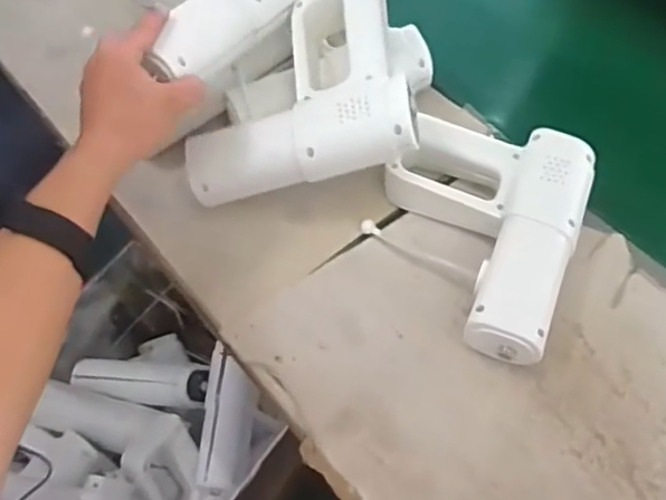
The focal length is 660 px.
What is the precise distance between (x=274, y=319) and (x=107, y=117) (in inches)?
8.42

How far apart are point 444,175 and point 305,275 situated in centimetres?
17.2

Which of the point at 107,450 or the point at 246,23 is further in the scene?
the point at 107,450

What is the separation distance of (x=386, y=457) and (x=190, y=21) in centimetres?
39.0

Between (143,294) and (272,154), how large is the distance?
667mm

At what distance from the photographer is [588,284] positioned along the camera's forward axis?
575mm

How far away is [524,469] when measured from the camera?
0.496m

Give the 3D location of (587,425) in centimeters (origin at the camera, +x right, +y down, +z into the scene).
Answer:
(19.9, 13.8, 51.3)

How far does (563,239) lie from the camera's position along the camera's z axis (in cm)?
54.6

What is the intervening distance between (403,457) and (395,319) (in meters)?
0.119

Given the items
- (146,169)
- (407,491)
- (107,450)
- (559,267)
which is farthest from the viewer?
(107,450)

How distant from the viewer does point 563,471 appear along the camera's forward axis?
1.622 feet

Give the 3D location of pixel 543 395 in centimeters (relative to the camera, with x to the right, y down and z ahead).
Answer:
(16.9, 11.7, 52.6)

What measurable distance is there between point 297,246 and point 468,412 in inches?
8.51

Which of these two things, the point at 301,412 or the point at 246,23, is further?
the point at 246,23

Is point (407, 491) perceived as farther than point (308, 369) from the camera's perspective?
No

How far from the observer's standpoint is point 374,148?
560mm

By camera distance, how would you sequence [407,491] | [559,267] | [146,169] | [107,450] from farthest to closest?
[107,450], [146,169], [559,267], [407,491]

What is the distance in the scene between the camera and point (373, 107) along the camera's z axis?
54.6 cm

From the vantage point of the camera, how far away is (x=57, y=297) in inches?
16.16

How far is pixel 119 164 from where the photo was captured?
0.491 metres

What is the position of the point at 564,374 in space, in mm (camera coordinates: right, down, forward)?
(190, 102, 536)

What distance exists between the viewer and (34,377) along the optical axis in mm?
397
